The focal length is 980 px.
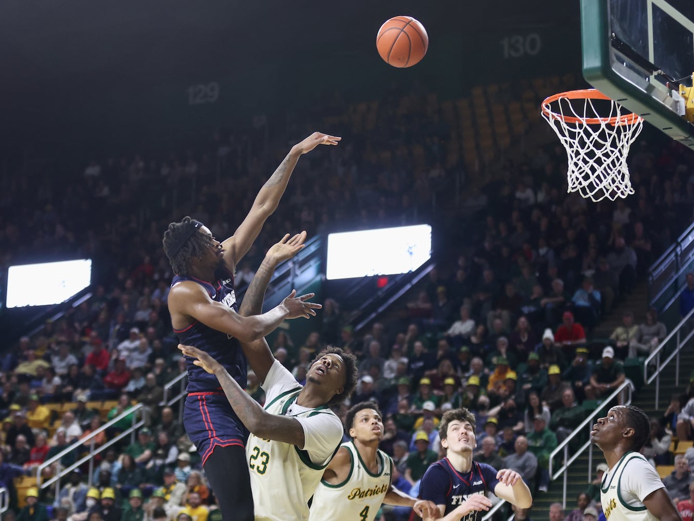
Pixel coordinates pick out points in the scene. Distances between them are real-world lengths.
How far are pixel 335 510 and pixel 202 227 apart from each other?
5.84 feet

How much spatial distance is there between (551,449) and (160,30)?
13767mm

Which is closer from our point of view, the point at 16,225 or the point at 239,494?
the point at 239,494

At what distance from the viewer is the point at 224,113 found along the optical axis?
22.8 metres

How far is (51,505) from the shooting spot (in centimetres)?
1357

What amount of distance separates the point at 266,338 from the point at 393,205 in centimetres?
384

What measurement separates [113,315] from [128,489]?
5735 mm

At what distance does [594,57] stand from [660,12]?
4.15ft

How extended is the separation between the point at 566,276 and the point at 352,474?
9319 millimetres

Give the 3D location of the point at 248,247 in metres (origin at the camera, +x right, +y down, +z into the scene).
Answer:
(-0.59, -0.08, 5.84)

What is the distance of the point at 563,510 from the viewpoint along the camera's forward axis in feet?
34.4

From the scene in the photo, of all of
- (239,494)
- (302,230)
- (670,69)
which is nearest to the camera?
(239,494)

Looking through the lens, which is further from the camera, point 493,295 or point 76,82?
point 76,82

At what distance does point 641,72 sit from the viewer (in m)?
5.84

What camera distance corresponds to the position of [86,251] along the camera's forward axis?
20402mm

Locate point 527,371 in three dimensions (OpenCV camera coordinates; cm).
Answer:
(234, 144, 1262)

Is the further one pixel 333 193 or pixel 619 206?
pixel 333 193

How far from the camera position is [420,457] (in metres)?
11.2

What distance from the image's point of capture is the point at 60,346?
684 inches

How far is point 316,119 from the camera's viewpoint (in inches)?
826

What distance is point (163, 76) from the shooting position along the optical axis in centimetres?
2307

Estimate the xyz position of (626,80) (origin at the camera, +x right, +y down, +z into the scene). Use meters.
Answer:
(1.61, -1.04, 5.60)

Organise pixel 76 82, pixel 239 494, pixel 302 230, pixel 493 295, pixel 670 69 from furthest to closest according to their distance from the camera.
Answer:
pixel 76 82
pixel 302 230
pixel 493 295
pixel 670 69
pixel 239 494
